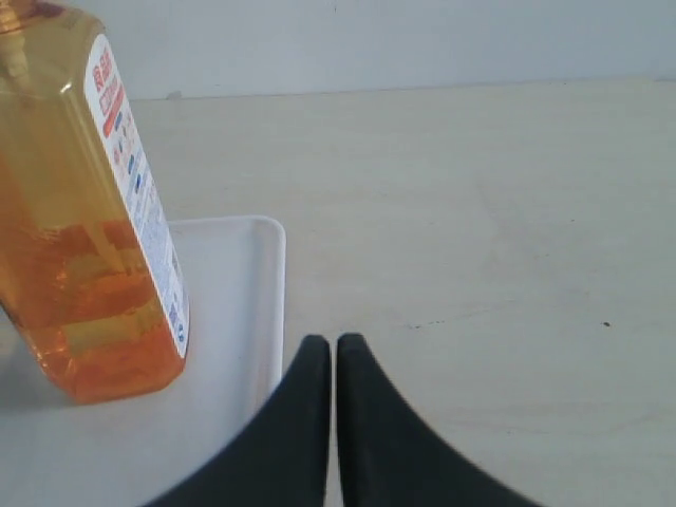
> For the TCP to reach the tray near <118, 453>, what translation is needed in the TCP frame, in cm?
left by 11.6 cm, down by 13.9 cm, forward by 12.5 cm
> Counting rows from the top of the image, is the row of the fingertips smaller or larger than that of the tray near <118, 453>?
smaller
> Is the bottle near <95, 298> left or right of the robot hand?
left
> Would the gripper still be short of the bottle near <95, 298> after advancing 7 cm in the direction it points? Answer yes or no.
yes
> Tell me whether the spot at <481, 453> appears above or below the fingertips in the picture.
below
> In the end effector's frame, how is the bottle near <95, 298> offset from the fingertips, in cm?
left by 11.8 cm, down by 4.9 cm, forward by 13.3 cm
